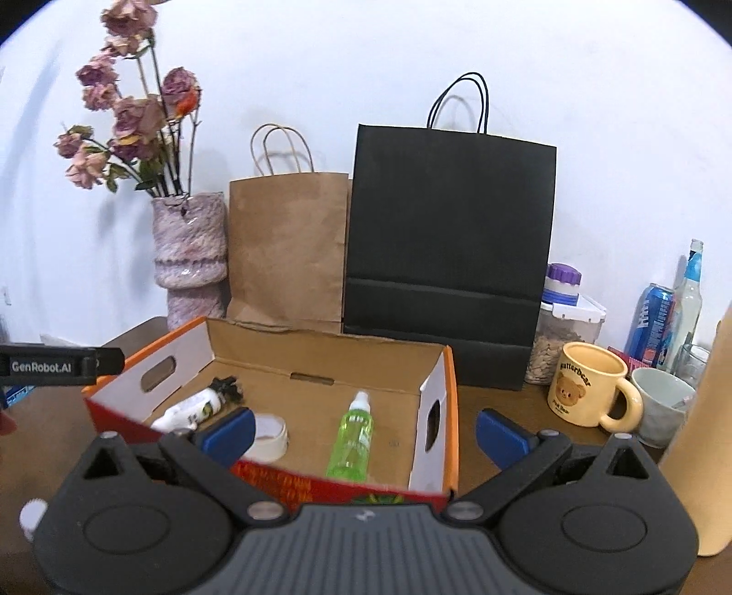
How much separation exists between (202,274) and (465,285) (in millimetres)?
387

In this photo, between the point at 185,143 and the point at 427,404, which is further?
the point at 185,143

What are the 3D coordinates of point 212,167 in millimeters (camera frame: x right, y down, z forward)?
(-281, -295, 517)

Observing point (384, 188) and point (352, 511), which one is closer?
point (352, 511)

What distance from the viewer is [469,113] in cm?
42.2

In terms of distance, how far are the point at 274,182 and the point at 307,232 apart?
99 mm

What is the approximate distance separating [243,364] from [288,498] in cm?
28.0

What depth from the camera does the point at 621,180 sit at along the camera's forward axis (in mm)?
402

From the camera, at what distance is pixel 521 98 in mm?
393

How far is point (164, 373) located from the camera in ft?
1.169

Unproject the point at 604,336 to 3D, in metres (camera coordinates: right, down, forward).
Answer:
(0.424, 0.010, 0.504)

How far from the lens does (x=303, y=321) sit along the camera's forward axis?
19.60 inches

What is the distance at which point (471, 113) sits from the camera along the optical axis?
1.382ft

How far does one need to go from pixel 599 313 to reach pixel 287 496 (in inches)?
16.83

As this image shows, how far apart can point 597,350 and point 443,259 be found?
25.2cm

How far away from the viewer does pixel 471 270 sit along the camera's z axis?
399 millimetres

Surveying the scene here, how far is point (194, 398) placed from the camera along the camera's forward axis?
322 mm

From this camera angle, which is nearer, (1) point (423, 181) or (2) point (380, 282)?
(1) point (423, 181)

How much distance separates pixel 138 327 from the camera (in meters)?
0.559

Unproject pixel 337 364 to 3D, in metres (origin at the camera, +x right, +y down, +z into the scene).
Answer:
(-0.037, 0.042, 0.421)

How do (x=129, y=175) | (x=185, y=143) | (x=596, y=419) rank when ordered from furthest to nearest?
(x=185, y=143) > (x=129, y=175) > (x=596, y=419)

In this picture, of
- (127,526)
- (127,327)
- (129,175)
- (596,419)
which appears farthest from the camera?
(127,327)

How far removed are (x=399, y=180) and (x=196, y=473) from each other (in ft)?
1.280
